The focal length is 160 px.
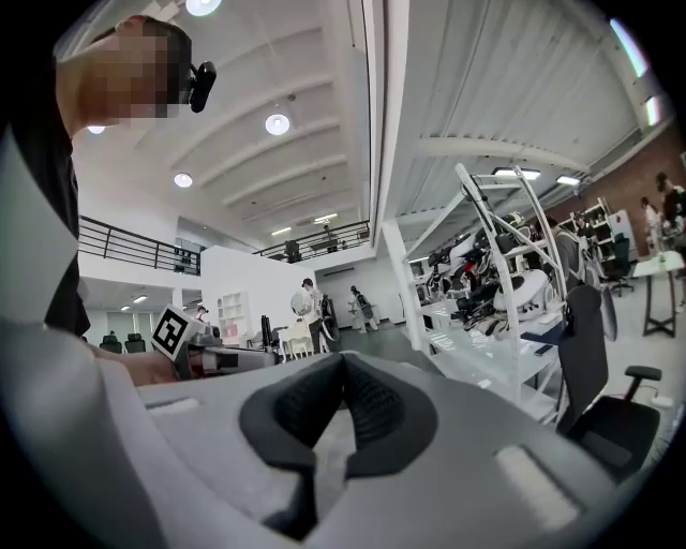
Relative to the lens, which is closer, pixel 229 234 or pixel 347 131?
pixel 347 131

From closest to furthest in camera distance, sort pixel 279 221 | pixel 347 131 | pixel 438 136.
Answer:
pixel 438 136
pixel 347 131
pixel 279 221

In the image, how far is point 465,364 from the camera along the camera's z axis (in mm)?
1124

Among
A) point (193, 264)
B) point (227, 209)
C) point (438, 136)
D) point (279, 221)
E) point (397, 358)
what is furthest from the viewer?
point (279, 221)

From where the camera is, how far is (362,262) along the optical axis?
5.606 meters

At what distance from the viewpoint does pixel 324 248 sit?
5639 millimetres

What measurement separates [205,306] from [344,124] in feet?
22.149

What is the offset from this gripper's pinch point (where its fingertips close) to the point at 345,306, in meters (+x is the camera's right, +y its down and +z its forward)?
(0.042, 1.058, 5.295)

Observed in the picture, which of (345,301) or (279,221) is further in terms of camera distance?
(279,221)

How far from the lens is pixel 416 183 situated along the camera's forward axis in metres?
2.322

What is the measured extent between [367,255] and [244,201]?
5617mm

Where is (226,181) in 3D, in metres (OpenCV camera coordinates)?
(-4.419, -3.438, 4.793)

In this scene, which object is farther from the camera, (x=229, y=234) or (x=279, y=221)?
(x=279, y=221)

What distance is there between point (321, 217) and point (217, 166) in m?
4.968

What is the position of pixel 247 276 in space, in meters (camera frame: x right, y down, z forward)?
(-2.746, 0.078, 4.153)

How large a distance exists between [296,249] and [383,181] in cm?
436.4

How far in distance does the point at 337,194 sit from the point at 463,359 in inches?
289.86

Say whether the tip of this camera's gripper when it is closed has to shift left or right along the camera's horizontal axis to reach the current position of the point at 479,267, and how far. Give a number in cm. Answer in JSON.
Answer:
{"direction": "right", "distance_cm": 79.1}

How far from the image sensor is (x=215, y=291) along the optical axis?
4.072m

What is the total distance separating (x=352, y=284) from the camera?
5.499 meters

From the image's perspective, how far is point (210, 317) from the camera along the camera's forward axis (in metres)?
3.886

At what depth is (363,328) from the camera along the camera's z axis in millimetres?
4949

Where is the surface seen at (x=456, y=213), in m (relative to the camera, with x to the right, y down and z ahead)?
(0.901, -0.481, 1.115)

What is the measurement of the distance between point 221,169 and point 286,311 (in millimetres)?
5434

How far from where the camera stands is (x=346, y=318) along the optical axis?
17.499 feet

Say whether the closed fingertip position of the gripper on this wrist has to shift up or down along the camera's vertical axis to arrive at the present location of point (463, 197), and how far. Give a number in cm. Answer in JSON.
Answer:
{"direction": "up", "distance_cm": 52.1}

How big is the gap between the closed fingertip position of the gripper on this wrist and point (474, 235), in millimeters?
1323
